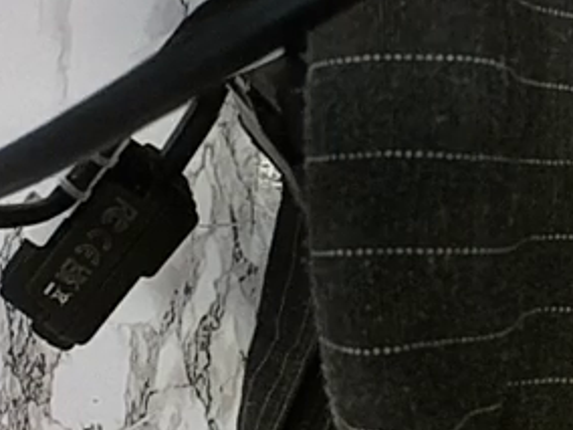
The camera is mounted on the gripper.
Q: Measured from the camera, is point (378, 380) farther than point (231, 364)?
A: nope
Q: distance point (180, 275) and point (440, 188)
Measure in cm. Round it. Reply in plain English.
A: Going straight from point (180, 275) to point (440, 188) covers 19 centimeters.
Q: Given point (440, 188) and point (180, 275), return the one farther from the camera. Reply in plain English.
A: From the camera's viewpoint, the farther of point (440, 188) and point (180, 275) is point (180, 275).
Q: I'd like the distance from the camera to point (27, 428). Measure in cm. Round it. Reply in plain English.
A: Point (27, 428) is at a depth of 30 centimeters.
Q: How far is point (87, 27) from where the picture was taken? Measure in cm. Round it. Reply in plain English.
A: From where the picture was taken, point (87, 27) is about 30 centimeters away.
Q: Length of the straight line joining point (87, 27) and point (27, 428)? Measure in cm. Round it. Reply in plain English.
A: The distance from point (87, 27) to point (27, 428) is 19 centimeters.
